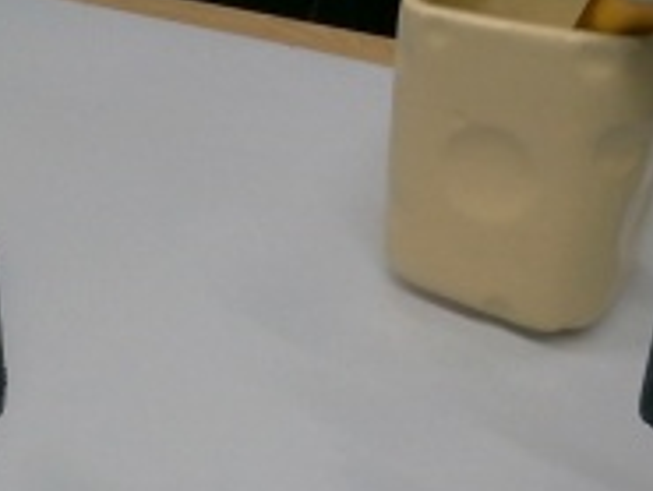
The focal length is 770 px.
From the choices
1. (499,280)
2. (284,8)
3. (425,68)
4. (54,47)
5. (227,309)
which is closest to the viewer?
(425,68)

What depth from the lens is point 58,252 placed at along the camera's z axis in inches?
12.69

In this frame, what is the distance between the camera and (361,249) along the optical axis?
330 mm

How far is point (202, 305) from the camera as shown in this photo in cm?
29.7

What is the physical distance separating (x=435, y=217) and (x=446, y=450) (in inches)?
3.14

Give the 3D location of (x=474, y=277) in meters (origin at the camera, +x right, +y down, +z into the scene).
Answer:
(0.051, 0.011, 0.278)

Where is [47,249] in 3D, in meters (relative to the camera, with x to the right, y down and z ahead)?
(-0.122, 0.002, 0.325)

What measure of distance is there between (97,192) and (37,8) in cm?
30.5

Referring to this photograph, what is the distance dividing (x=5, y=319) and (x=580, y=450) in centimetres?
20.9

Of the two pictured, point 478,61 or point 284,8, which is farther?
point 284,8

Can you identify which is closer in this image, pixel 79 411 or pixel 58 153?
pixel 79 411

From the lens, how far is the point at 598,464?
239 millimetres

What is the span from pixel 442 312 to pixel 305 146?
14.5 centimetres

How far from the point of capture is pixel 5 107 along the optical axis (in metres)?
0.44

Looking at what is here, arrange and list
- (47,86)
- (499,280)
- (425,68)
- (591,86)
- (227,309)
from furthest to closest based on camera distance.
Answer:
1. (47,86)
2. (227,309)
3. (499,280)
4. (425,68)
5. (591,86)

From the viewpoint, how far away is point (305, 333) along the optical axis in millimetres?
284

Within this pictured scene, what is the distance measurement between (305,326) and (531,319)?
0.263 ft

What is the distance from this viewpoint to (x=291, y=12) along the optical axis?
1663mm

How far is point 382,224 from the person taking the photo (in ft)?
1.13

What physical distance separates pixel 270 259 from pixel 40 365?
0.339 feet

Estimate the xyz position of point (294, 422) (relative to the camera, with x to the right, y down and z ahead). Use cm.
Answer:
(-1.1, 5.7, 24.9)

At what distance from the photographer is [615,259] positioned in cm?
26.5

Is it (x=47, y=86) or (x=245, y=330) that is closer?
(x=245, y=330)
